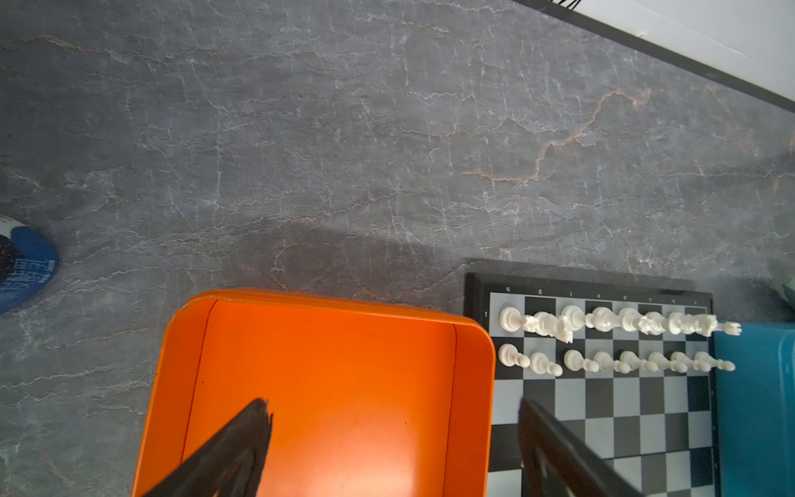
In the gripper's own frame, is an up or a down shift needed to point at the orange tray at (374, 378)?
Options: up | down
down

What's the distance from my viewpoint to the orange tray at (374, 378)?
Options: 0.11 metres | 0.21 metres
0.21 metres

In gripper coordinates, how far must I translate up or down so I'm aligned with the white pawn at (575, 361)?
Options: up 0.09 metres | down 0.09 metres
down 0.09 metres

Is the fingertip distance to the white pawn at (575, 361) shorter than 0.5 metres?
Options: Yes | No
Yes

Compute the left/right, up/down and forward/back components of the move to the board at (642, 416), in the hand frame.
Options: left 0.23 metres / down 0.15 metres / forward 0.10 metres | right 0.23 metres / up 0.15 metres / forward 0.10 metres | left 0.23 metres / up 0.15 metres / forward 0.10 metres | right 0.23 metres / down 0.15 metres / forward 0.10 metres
right 0.23 metres / down 0.15 metres / forward 0.10 metres

